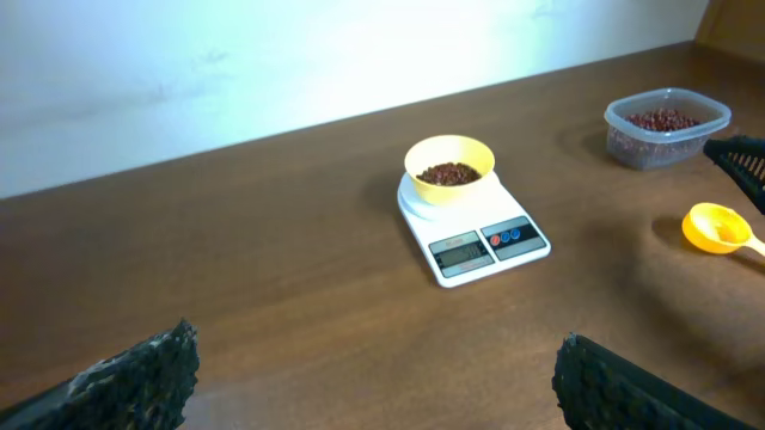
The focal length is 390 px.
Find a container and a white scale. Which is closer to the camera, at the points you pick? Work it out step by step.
Container: at (647, 149), depth ≈ 56.6 cm
White scale: at (479, 237), depth ≈ 50.3 cm
Comparison: 50.3 < 56.6
Closer to the camera: white scale
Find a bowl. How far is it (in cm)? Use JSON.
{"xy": [447, 148], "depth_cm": 57.2}
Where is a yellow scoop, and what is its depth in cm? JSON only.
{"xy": [715, 228], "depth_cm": 48.7}
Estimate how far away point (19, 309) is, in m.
0.508
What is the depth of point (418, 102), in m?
0.845
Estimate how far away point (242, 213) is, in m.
0.614
